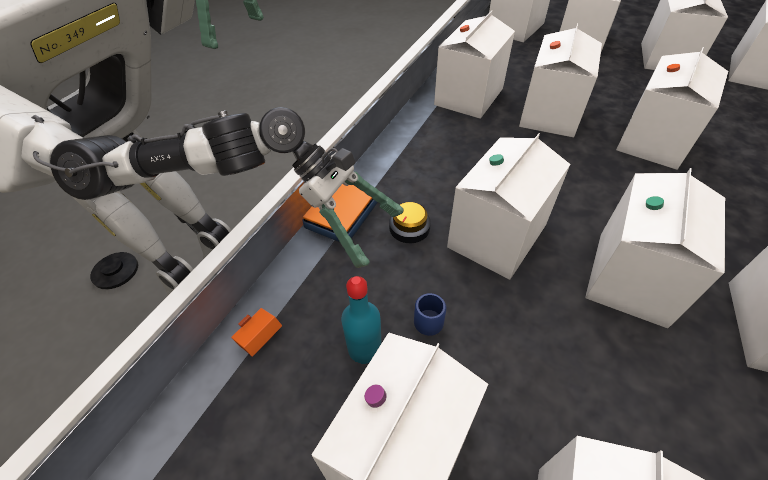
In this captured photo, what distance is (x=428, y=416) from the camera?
0.60 metres

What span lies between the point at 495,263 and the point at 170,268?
3.602 feet

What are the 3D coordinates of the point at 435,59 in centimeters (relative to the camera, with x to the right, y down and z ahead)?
(20.4, -71.3, 167.9)

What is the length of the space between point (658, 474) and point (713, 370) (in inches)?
18.85

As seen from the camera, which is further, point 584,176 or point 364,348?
point 584,176

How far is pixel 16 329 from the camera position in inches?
76.98

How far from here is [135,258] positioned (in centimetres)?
218.2

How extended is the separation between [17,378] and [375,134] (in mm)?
1836

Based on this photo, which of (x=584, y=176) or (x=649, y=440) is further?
(x=584, y=176)

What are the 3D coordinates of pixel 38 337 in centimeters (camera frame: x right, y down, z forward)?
(-156.7, 44.2, 192.6)

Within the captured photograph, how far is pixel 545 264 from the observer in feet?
3.48

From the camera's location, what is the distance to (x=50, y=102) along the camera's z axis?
3189mm

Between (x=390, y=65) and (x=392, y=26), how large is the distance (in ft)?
2.33

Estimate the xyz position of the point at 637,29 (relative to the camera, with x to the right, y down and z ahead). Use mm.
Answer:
(1112, -924, 1864)

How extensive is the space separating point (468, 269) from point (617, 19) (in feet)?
5.34

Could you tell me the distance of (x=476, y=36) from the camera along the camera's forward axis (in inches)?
52.54

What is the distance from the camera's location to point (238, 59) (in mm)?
3551

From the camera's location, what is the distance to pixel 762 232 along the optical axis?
1.11 metres

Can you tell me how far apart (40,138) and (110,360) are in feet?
1.33

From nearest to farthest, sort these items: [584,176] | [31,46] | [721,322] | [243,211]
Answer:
1. [31,46]
2. [721,322]
3. [584,176]
4. [243,211]

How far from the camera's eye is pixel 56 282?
2121 millimetres

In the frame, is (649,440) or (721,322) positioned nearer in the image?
(649,440)

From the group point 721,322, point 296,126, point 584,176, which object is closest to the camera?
point 296,126
